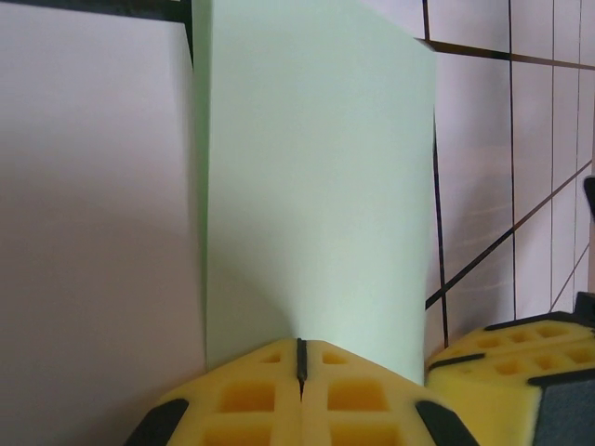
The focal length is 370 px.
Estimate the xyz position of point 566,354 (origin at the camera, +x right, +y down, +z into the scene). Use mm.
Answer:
(98, 47, 132)

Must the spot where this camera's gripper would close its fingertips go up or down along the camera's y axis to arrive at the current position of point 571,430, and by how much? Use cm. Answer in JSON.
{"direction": "down", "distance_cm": 3.2}

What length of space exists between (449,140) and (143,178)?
0.132m

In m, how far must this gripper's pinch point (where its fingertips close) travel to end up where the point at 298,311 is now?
0.012

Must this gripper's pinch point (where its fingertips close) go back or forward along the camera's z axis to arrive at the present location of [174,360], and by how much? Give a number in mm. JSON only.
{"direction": "back", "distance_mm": 19}

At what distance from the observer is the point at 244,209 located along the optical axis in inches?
3.32

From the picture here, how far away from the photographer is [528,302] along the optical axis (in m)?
0.264

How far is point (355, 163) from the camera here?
0.112 m

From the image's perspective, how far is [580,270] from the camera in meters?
0.411

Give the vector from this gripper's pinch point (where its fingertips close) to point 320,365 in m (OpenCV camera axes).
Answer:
(0.004, -0.005, -0.017)

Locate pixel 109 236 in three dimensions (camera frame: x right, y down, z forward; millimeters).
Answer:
(-33, 2, 64)

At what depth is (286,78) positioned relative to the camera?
9.0cm

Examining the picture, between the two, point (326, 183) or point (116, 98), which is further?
point (326, 183)

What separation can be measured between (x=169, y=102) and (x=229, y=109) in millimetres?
14

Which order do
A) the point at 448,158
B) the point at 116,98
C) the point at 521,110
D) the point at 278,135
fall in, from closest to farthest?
the point at 116,98 < the point at 278,135 < the point at 448,158 < the point at 521,110

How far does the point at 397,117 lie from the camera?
0.414 ft

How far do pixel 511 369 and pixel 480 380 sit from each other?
15 mm

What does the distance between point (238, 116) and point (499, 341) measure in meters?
0.143

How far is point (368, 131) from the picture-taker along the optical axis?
11.5cm

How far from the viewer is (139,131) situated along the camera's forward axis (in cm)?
6.7

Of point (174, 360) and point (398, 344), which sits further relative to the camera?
point (398, 344)

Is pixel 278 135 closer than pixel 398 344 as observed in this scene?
Yes

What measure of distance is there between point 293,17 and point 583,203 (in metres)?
0.441

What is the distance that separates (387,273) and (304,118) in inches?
2.47

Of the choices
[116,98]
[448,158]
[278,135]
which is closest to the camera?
[116,98]

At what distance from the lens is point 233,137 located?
0.265 feet

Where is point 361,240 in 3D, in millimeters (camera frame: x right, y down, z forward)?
(21, 5, 116)
